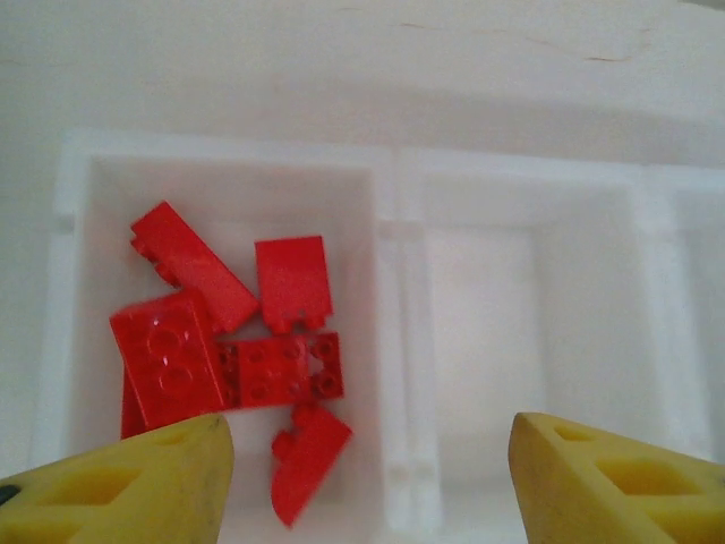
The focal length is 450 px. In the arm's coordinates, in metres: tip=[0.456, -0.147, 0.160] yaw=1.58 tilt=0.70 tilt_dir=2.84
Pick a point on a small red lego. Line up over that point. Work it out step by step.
Small red lego: pixel (164, 240)
Where the gripper would land: (308, 401)
Error right in the image: about -0.065 m
Error up in the image: about 0.070 m
Image right, in the arm's axes = (cos(yaw), sin(yaw)) = (cos(1.58), sin(1.58)) = (-0.009, 1.000)
Image up, in the arm's axes = (-sin(yaw), cos(yaw)) = (-1.000, -0.009)
Move = error right * image right + error up * image up = -0.065 * (-0.009, 1.000) + 0.070 * (-1.000, -0.009) = (-0.069, -0.066) m
Goal = tip + move = (0.456, -0.147) + (-0.069, -0.066) = (0.387, -0.213) m
Length of the move = sqrt((-0.069)^2 + (-0.066)^2) = 0.095 m
Lined up before moving (within 0.02 m)? 0.095 >= 0.02, so no
